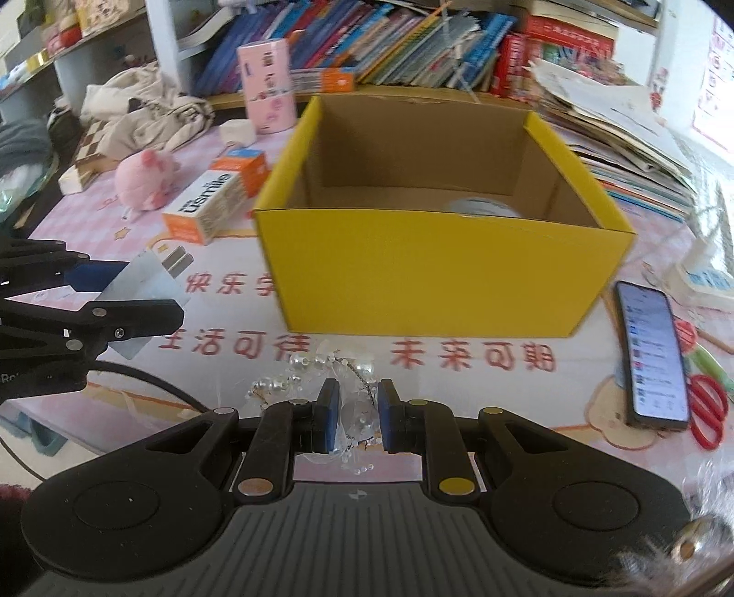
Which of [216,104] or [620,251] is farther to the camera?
[216,104]

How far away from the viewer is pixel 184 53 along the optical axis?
0.49 meters

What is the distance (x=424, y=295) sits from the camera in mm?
230

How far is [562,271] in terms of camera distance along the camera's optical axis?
7.86 inches

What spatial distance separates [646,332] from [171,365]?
43.8 centimetres

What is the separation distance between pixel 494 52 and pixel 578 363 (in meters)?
0.60

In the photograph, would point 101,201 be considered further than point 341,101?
Yes

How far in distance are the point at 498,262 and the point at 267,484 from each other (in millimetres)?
191

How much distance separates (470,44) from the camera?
0.49 metres

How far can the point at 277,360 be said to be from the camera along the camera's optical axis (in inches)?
10.21

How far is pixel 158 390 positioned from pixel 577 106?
57.4 cm

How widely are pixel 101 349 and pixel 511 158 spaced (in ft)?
1.37

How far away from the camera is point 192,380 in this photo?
0.816 ft

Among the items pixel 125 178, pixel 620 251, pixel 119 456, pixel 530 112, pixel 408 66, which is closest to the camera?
pixel 119 456

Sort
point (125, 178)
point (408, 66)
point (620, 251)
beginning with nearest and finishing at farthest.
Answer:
point (620, 251)
point (125, 178)
point (408, 66)

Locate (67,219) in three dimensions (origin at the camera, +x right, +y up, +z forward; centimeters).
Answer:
(-49.7, 15.0, 42.6)

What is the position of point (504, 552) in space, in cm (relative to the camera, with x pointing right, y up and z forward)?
(2.3, -3.7, 3.9)

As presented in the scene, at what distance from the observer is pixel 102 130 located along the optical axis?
19.39 inches

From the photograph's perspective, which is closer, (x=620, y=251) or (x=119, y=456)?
(x=119, y=456)

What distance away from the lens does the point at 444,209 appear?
0.37m

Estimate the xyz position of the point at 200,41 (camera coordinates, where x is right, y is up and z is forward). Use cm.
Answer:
(-30.4, 52.4, 47.5)

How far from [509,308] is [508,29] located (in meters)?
0.60

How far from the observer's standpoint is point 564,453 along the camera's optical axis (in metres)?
0.06
